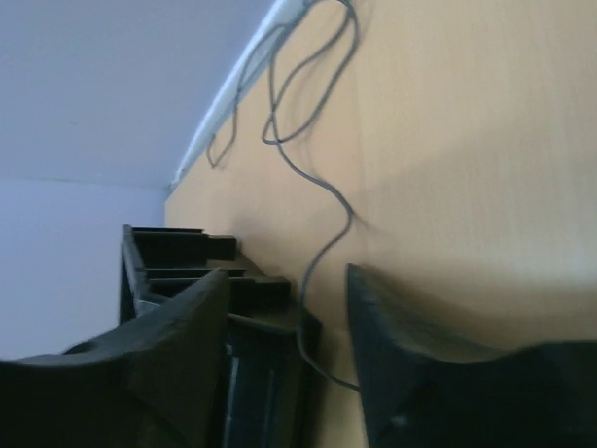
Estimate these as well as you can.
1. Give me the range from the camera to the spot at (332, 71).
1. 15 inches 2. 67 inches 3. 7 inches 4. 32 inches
3.
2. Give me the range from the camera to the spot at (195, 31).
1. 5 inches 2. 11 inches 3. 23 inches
2.
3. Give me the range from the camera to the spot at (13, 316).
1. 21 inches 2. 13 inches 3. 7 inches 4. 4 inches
1.
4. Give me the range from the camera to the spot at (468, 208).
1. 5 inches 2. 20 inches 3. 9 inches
1.
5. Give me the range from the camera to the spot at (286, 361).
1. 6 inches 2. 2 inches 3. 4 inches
1.
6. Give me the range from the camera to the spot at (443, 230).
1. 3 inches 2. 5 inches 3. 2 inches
2.
